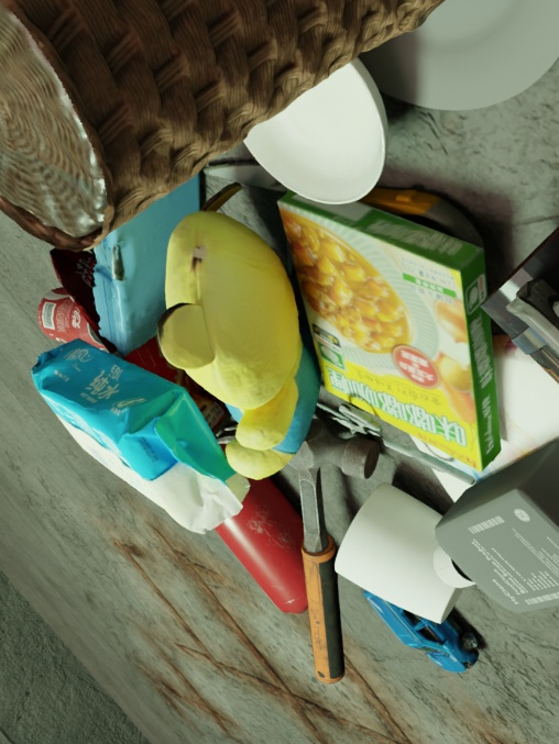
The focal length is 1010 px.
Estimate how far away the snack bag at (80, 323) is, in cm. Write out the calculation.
Opposite edges: (54, 249), (215, 434)
Actual span ≈ 21.2 cm
Span in pixels = sqrt((215 - 54)^2 + (434 - 249)^2) = 245 px
Distance from the camera = focal length * actual span / span in pixels = 1010 * 21.2 / 245 = 87.4 cm
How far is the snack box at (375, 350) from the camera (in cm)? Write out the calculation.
Opposite edges: (286, 193), (484, 468)
Actual span ≈ 20.5 cm
Span in pixels = sqrt((484 - 286)^2 + (468 - 193)^2) = 339 px
Distance from the camera = focal length * actual span / span in pixels = 1010 * 20.5 / 339 = 61.1 cm
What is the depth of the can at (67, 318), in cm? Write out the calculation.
Opposite edges: (58, 288), (104, 349)
Actual span ≈ 7.4 cm
Span in pixels = sqrt((104 - 58)^2 + (349 - 288)^2) = 76 px
Distance from the camera = focal length * actual span / span in pixels = 1010 * 7.4 / 76 = 98.3 cm
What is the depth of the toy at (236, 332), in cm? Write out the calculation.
Opposite edges: (173, 229), (298, 448)
Actual span ≈ 16.8 cm
Span in pixels = sqrt((298 - 173)^2 + (448 - 229)^2) = 252 px
Distance from the camera = focal length * actual span / span in pixels = 1010 * 16.8 / 252 = 67.3 cm
